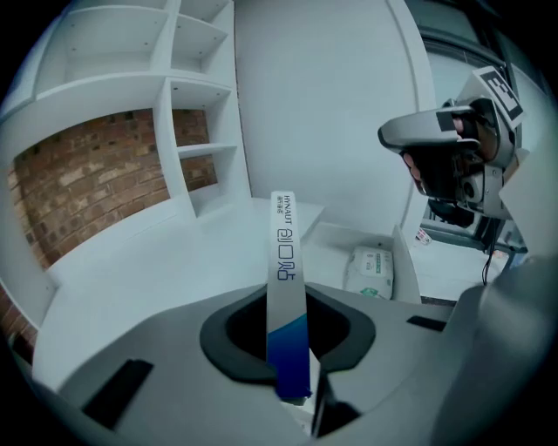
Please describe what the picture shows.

A gripper holds a slim white and blue box in front of a white surface with white shelving, a brick-patterned backing and an open drawer, while another gripper device is visible on the right.

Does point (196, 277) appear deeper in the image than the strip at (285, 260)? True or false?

true

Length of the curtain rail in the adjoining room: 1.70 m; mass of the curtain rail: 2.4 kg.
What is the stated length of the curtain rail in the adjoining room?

The stated length of the curtain rail is 1.70 m.

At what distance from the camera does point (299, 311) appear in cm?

7 cm

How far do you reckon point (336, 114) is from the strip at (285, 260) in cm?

78 cm

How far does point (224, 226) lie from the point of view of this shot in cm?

38 cm

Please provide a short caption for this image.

Gripper holding a white and blue box

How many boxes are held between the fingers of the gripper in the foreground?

One box

